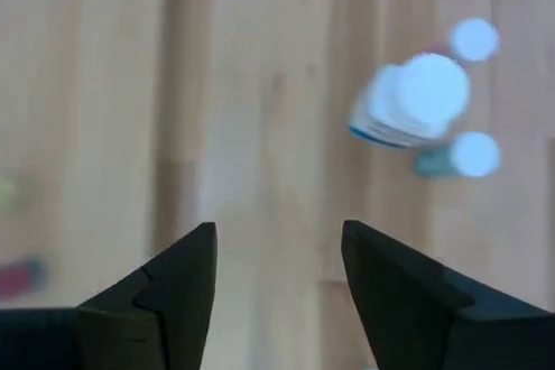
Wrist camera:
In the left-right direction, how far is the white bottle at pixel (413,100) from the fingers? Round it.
right 8 cm
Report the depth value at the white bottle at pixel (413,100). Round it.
19 cm
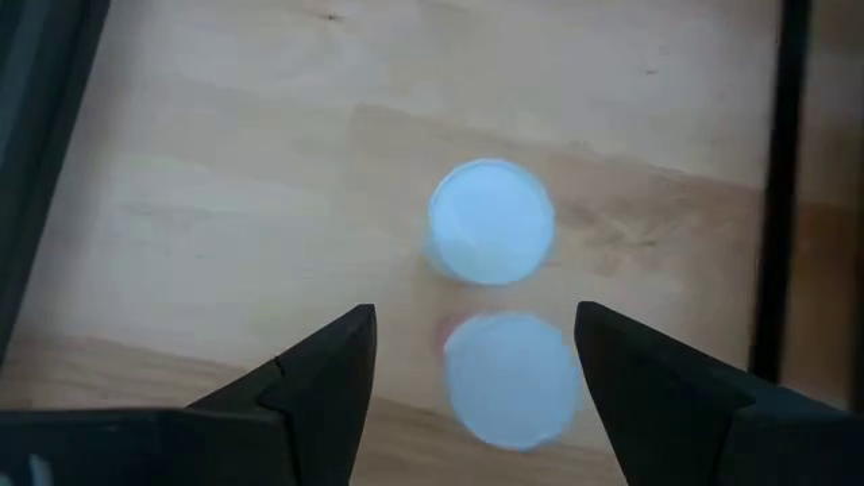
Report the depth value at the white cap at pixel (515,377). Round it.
9 cm
